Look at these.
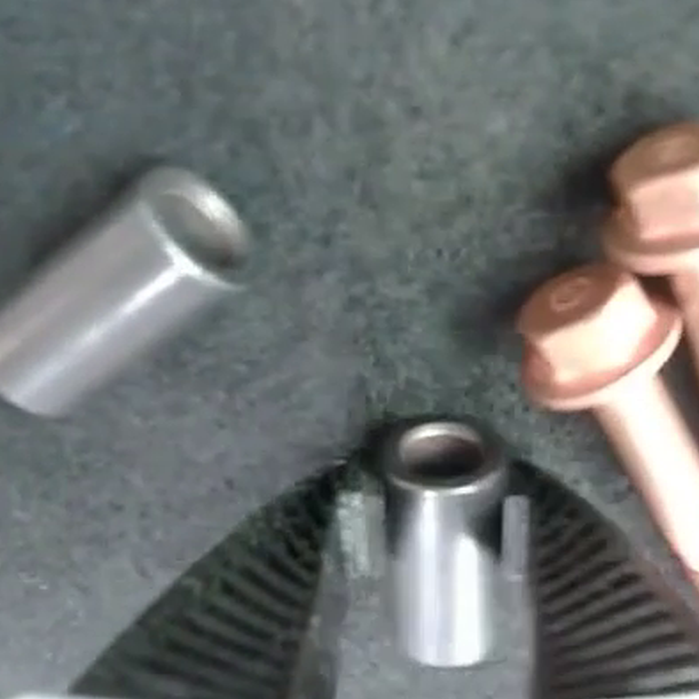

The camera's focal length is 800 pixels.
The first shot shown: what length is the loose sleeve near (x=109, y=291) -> 1.9 inches
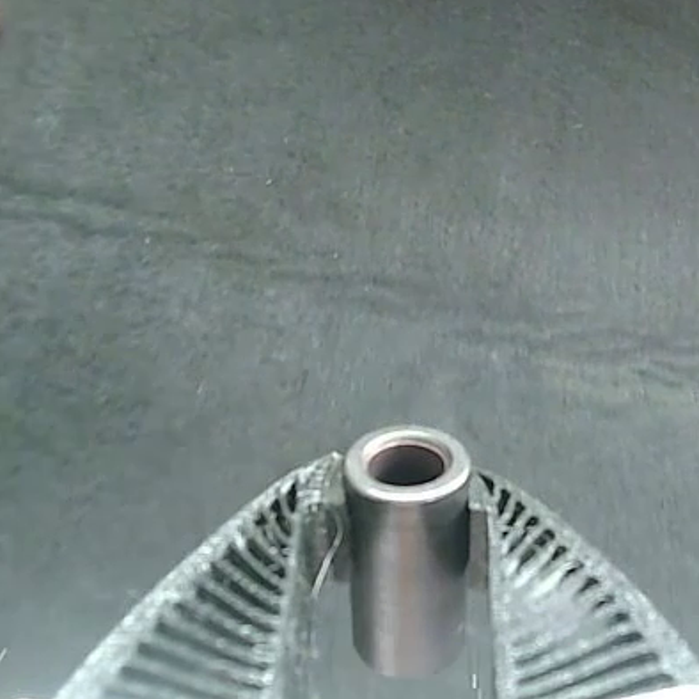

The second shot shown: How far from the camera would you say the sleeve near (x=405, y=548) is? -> 4.7 inches
